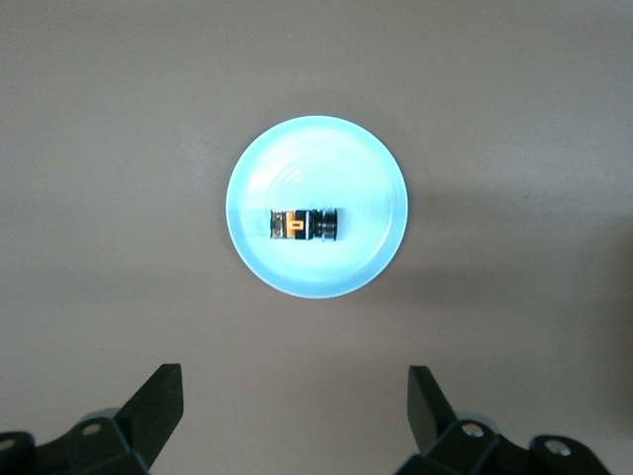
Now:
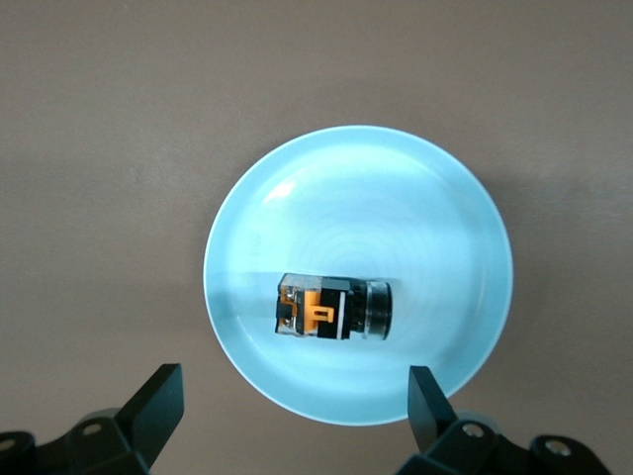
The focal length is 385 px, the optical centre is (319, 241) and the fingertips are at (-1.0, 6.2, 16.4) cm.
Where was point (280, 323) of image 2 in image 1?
[273, 232]
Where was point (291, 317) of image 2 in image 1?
[279, 228]
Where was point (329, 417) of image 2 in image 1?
[306, 291]
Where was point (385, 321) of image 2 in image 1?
[333, 229]
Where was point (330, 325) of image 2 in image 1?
[301, 231]
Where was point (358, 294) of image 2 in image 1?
[317, 213]
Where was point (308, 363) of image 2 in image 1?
[290, 257]
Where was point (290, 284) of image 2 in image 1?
[277, 211]
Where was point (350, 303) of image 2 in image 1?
[312, 217]
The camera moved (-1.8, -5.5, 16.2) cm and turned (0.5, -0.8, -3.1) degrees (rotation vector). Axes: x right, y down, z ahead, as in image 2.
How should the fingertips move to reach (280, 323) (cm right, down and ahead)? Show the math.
In image 1: (273, 232)
Lens distortion: small
Without the rotation = (273, 232) rotated by (-0.5, 0.8, 3.1) degrees = (279, 233)
Parallax in y = 233 - 323 = -90 px
Pixels from centre = 233 - 241 = -8 px
Depth = (focal length · move down - pixels from centre · move ahead) / parallax = (385 · (-5.5) - (-8) · 16.2) / (-90) = (-2117.5 - (-129.6)) / (-90) = -1987.9 / (-90) = 22.1 cm
Right of the camera = (x - centre x) · depth / focal length = (280 - 319) · 22.1 / 385 = -2.2 cm
Down from the camera = (y - centre y) · depth / focal length = (323 - 241) · 22.1 / 385 = 4.7 cm
Offset = (right, down, depth) - fingertips = (-2.2, 4.7, 22.1) - (-1.0, 6.2, 16.4) = (-1.2, -1.5, 5.7) cm
Between the fingers? no
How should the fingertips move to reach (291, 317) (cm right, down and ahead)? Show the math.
In image 1: (279, 228)
Lens distortion: small
Without the rotation = (279, 228) rotated by (-0.5, 0.8, 3.1) degrees = (285, 229)
Parallax in y = 229 - 317 = -88 px
Pixels from centre = 229 - 241 = -12 px
Depth = (focal length · move down - pixels from centre · move ahead) / parallax = (385 · (-5.5) - (-12) · 16.2) / (-88) = (-2117.5 - (-194.4)) / (-88) = -1923.1 / (-88) = 21.9 cm
Right of the camera = (x - centre x) · depth / focal length = (291 - 319) · 21.9 / 385 = -1.6 cm
Down from the camera = (y - centre y) · depth / focal length = (317 - 241) · 21.9 / 385 = 4.3 cm
Offset = (right, down, depth) - fingertips = (-1.6, 4.3, 21.9) - (-1.0, 6.2, 16.4) = (-0.6, -1.9, 5.5) cm
Between the fingers? no
